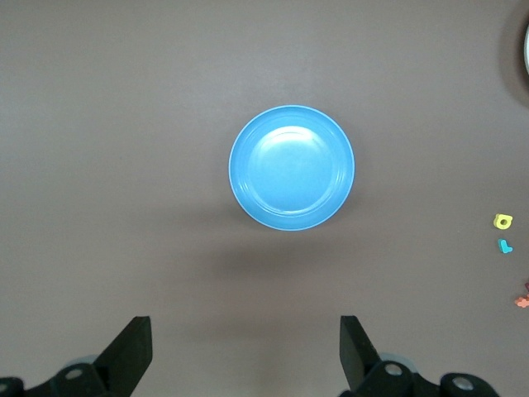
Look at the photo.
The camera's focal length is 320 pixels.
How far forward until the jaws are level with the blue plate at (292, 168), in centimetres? 36.8 centimetres
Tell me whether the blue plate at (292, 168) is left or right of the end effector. right
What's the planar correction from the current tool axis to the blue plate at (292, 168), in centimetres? right by 5.0 centimetres, up by 8.5 centimetres
